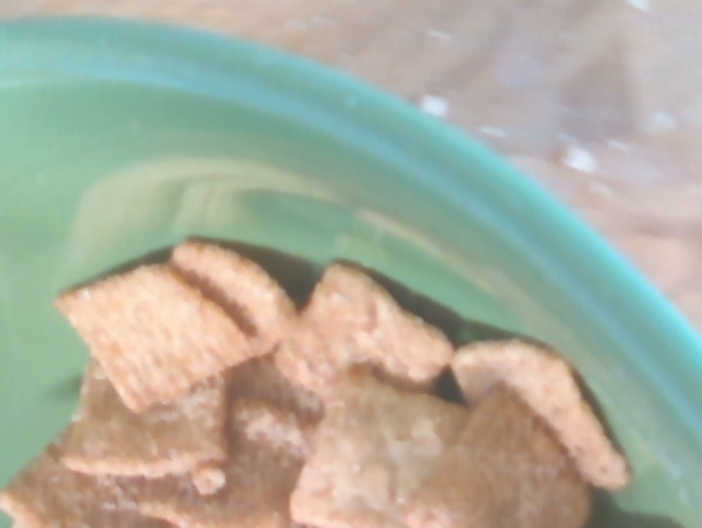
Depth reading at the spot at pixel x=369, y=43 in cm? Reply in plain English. The camera is 27.8 centimeters from the spot at pixel x=369, y=43.
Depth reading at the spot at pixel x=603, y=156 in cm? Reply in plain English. The camera is 26.9 centimeters from the spot at pixel x=603, y=156.
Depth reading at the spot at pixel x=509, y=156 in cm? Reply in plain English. The camera is 27.2 centimeters from the spot at pixel x=509, y=156.
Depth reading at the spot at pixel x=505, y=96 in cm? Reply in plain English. The camera is 27.3 centimeters from the spot at pixel x=505, y=96.
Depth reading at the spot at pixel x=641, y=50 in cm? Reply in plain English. The camera is 26.8 centimeters from the spot at pixel x=641, y=50.
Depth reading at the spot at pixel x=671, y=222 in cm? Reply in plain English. The camera is 26.6 centimeters from the spot at pixel x=671, y=222.
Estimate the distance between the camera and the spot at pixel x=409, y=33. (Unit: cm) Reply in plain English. I'd estimate 27.6 centimeters.
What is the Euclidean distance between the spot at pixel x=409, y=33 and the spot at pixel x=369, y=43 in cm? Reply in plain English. Best guess: 0.9 centimeters.
